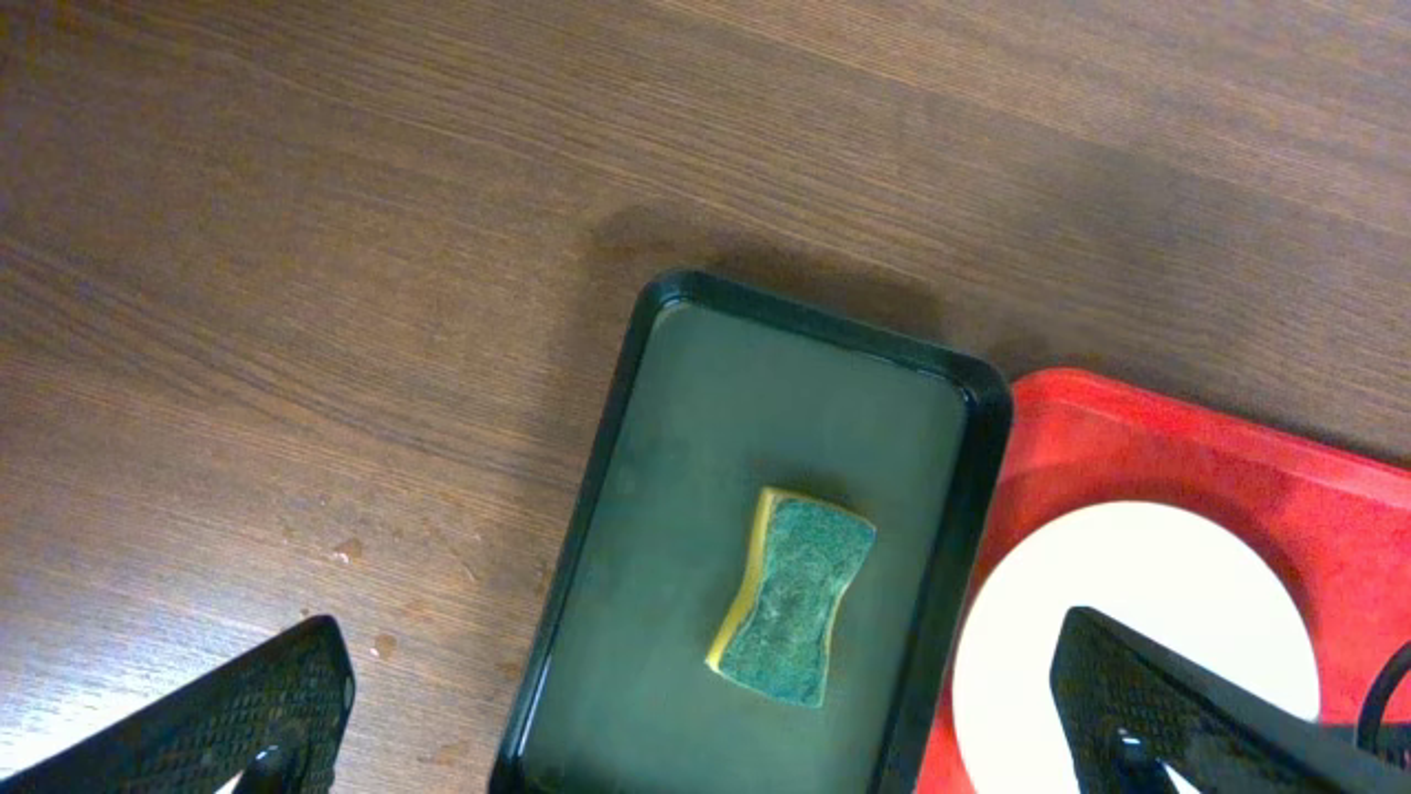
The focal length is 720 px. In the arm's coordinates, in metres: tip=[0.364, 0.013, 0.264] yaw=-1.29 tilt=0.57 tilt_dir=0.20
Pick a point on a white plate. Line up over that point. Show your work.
White plate: pixel (1138, 561)
Going straight down, the gripper lands at: (673, 521)
Offset right in the picture: about 0.245 m
Offset up in the picture: about -0.019 m
Picture right, in the arm's axes = (cos(yaw), sin(yaw)) = (cos(-1.29), sin(-1.29)) = (0.277, -0.961)
Picture up, in the arm's axes = (-sin(yaw), cos(yaw)) = (0.961, 0.277)
Move = offset right * picture right + offset up * picture up = 0.245 * (0.277, -0.961) + (-0.019) * (0.961, 0.277) = (0.050, -0.241) m
Goal = tip + move = (0.364, 0.013) + (0.050, -0.241) = (0.414, -0.228) m
Distance to move = sqrt(0.050^2 + (-0.241)^2) = 0.246 m
Lined up already (within 0.02 m)? 0.246 >= 0.02, so no
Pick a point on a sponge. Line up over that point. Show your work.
Sponge: pixel (810, 541)
Going straight down, the gripper lands at: (673, 521)
Offset right in the picture: about 0.066 m
Offset up in the picture: about -0.007 m
Picture right, in the arm's axes = (cos(yaw), sin(yaw)) = (cos(-1.29), sin(-1.29)) = (0.277, -0.961)
Picture up, in the arm's axes = (-sin(yaw), cos(yaw)) = (0.961, 0.277)
Move = offset right * picture right + offset up * picture up = 0.066 * (0.277, -0.961) + (-0.007) * (0.961, 0.277) = (0.012, -0.065) m
Goal = tip + move = (0.364, 0.013) + (0.012, -0.065) = (0.376, -0.052) m
Distance to move = sqrt(0.012^2 + (-0.065)^2) = 0.066 m
Lined up already (within 0.02 m)? 0.066 >= 0.02, so no
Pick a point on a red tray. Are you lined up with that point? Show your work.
Red tray: pixel (1110, 442)
Going straight down, the gripper lands at: (673, 521)
Offset right in the picture: about 0.234 m
Offset up in the picture: about 0.044 m
Picture right, in the arm's axes = (cos(yaw), sin(yaw)) = (cos(-1.29), sin(-1.29)) = (0.277, -0.961)
Picture up, in the arm's axes = (-sin(yaw), cos(yaw)) = (0.961, 0.277)
Move = offset right * picture right + offset up * picture up = 0.234 * (0.277, -0.961) + 0.044 * (0.961, 0.277) = (0.107, -0.213) m
Goal = tip + move = (0.364, 0.013) + (0.107, -0.213) = (0.471, -0.200) m
Distance to move = sqrt(0.107^2 + (-0.213)^2) = 0.238 m
Lined up (within 0.02 m)? 0.238 >= 0.02, so no
